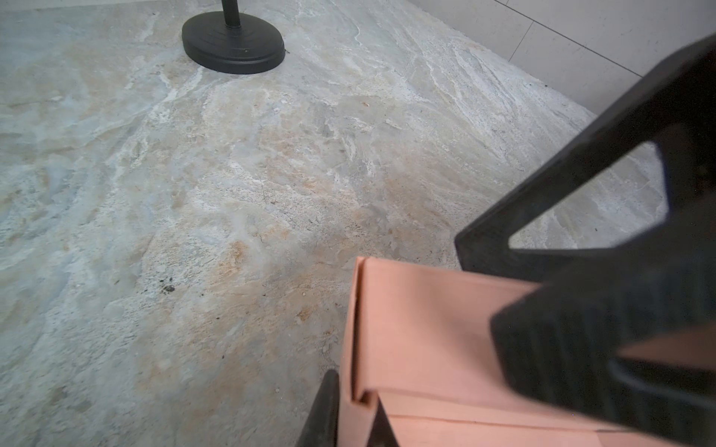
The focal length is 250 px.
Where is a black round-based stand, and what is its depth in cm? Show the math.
Pixel: (232, 42)
Endpoints: (195, 16), (270, 69)
Apparent size = √((270 - 195)² + (69 - 16)²) = 92 px
Real size ≈ 10.8 cm
Depth = focal length · real size / apparent size = 250 · 10.8 / 92 = 29.3 cm
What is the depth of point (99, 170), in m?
0.19
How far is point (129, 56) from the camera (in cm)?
26.7
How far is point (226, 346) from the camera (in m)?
0.14
